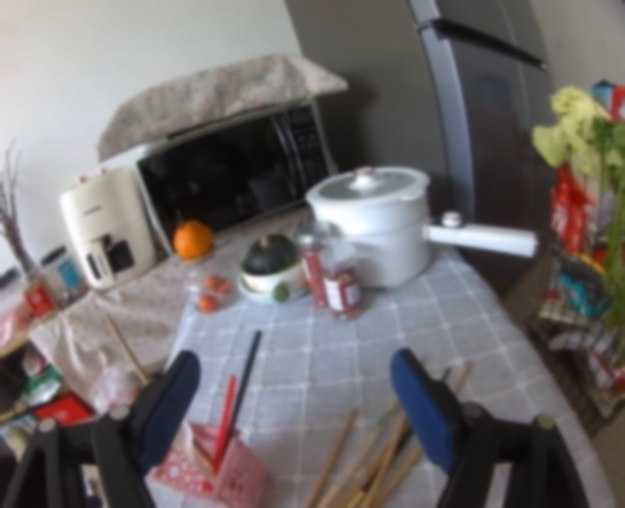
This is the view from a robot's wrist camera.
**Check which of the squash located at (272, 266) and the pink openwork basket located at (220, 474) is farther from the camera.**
squash

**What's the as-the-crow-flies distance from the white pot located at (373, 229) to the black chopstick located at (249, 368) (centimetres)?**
30

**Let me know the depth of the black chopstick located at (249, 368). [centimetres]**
41

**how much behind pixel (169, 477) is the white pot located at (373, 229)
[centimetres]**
27

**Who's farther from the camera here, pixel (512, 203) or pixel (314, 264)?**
pixel (512, 203)

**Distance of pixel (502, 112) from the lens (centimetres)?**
54

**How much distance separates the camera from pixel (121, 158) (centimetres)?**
64

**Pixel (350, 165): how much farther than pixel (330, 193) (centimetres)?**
42

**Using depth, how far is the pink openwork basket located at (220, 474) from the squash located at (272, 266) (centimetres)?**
40

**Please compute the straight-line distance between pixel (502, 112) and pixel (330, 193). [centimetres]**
52

